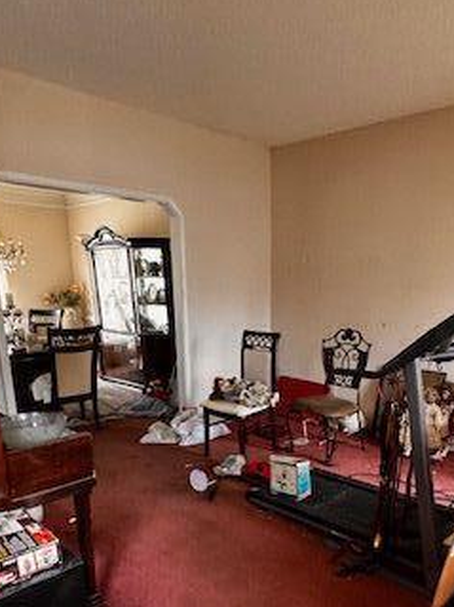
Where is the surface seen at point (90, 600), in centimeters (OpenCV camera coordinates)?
(-58, 124, 179)

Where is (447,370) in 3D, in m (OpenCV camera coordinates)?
(1.95, 0.60, 3.91)

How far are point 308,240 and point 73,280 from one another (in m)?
4.46

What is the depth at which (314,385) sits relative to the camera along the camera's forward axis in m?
4.33

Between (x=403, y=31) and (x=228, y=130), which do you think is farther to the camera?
(x=228, y=130)

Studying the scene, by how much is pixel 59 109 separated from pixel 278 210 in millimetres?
2288

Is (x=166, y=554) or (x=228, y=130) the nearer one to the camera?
(x=166, y=554)

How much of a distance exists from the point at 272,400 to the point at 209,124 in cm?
261

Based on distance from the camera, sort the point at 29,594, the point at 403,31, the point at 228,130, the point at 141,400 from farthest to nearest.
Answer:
the point at 141,400 → the point at 228,130 → the point at 403,31 → the point at 29,594

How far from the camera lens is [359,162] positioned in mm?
4667

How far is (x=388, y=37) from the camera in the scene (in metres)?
3.03

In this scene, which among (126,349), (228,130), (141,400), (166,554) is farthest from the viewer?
(126,349)

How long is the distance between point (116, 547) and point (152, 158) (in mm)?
3226

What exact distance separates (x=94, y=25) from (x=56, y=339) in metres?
2.74

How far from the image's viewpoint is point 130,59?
3.48m

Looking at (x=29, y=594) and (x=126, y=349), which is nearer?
(x=29, y=594)

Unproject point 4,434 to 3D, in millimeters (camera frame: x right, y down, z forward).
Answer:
(-869, 537, 1872)

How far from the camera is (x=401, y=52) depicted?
322cm

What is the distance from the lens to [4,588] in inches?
49.0

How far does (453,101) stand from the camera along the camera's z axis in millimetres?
3979

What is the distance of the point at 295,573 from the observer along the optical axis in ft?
6.94

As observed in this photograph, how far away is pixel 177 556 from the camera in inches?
92.0

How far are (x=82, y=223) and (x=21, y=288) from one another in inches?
52.5
